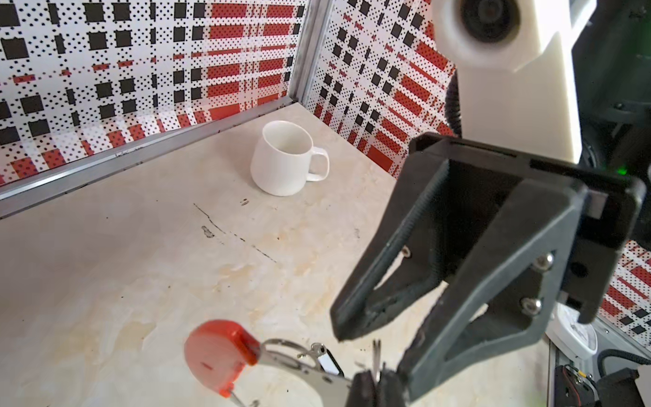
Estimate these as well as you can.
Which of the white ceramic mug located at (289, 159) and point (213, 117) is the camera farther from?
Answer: point (213, 117)
